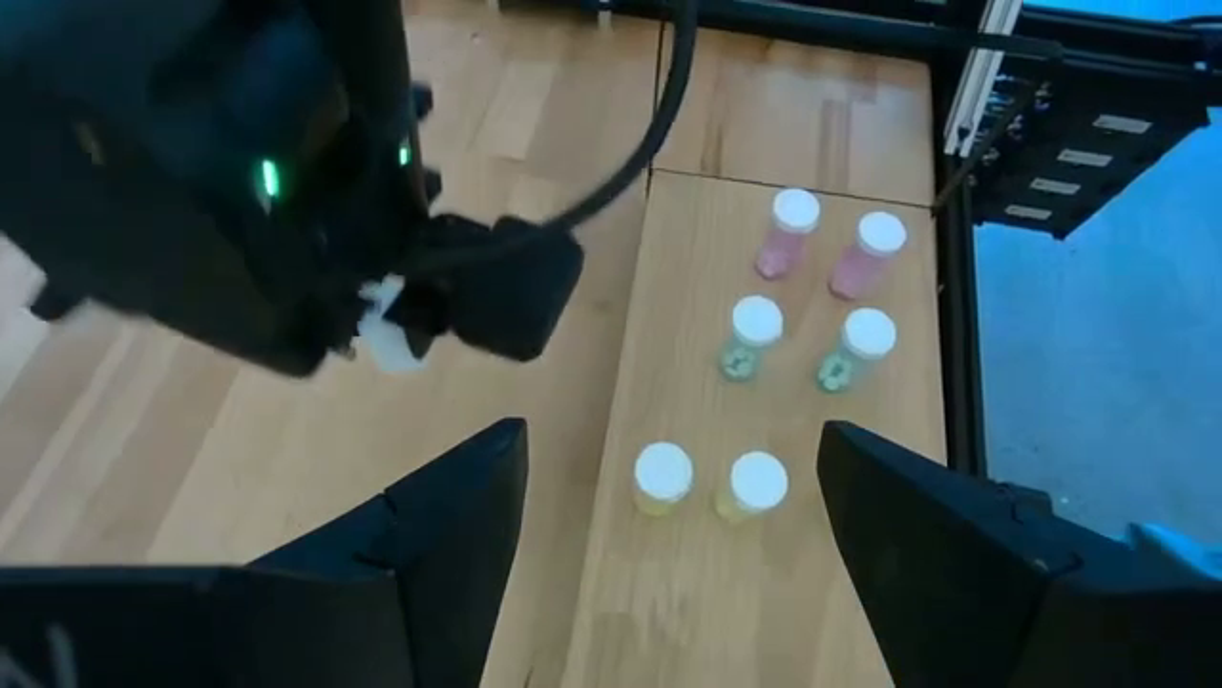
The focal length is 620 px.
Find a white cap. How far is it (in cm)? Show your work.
Pixel: (867, 333)
Endpoints: (842, 333), (896, 333)
Apparent span = 896 - 842 = 54 px
Physical span ≈ 2.8 cm
Distance = focal length · physical span / apparent span = 620 · 2.8 / 54 = 32.1 cm
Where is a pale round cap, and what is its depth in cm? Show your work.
Pixel: (757, 474)
Endpoints: (758, 451), (758, 509)
Apparent span = 509 - 451 = 58 px
Physical span ≈ 2.6 cm
Distance = focal length · physical span / apparent span = 620 · 2.6 / 58 = 27.8 cm
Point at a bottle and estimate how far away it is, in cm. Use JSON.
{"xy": [875, 247], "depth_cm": 34.5}
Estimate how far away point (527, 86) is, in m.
0.54
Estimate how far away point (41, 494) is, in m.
0.38
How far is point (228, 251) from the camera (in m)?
0.14
